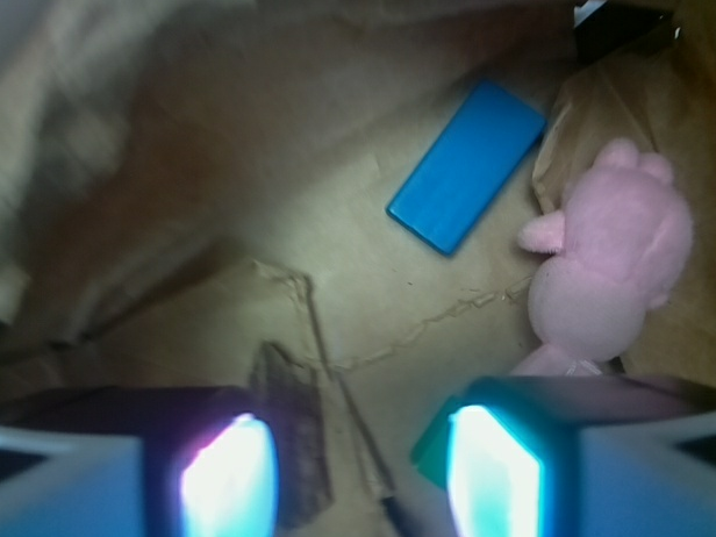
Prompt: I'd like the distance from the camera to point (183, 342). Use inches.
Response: 6in

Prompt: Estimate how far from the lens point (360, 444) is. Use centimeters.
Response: 14cm

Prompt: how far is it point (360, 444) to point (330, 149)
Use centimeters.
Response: 11cm

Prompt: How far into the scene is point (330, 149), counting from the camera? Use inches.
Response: 6in

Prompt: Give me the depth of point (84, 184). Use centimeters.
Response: 7cm

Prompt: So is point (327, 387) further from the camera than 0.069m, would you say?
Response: Yes

